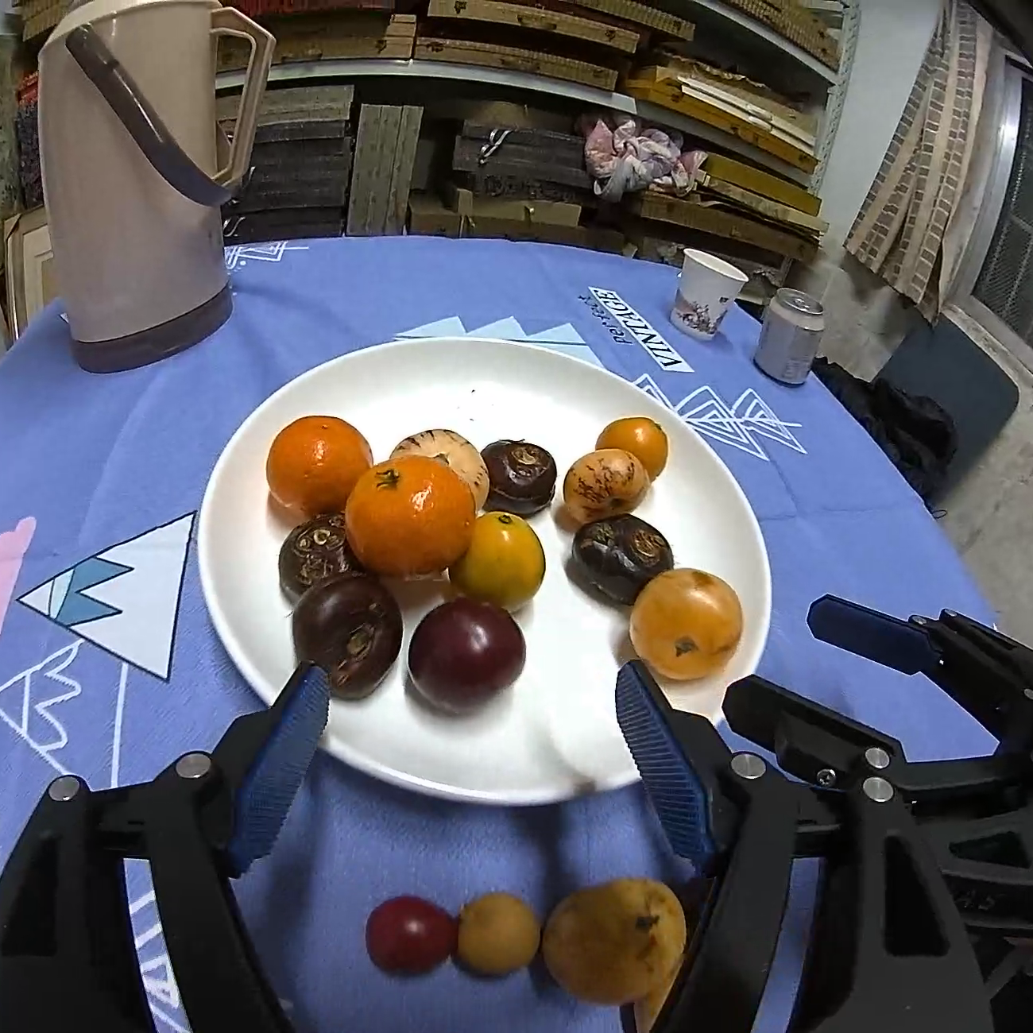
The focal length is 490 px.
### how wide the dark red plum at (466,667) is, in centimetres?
4.1 cm

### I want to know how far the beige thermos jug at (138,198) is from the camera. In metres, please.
0.214 m

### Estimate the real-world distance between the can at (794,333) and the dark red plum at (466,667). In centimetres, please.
45.9 cm

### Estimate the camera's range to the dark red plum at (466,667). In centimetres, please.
15.0 cm

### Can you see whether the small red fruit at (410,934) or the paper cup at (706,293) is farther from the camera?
the paper cup

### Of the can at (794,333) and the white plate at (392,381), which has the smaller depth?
the white plate

